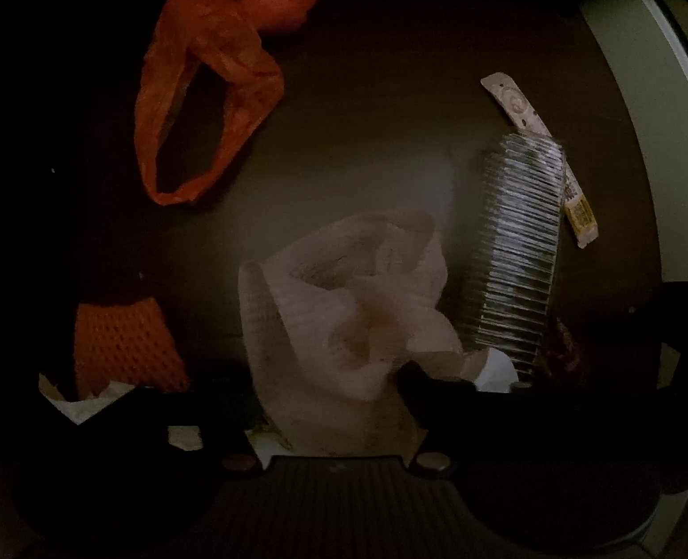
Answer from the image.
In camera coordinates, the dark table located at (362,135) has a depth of 0.188 metres.
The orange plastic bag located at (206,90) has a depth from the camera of 0.180 metres.
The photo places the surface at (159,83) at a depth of 0.152 metres.
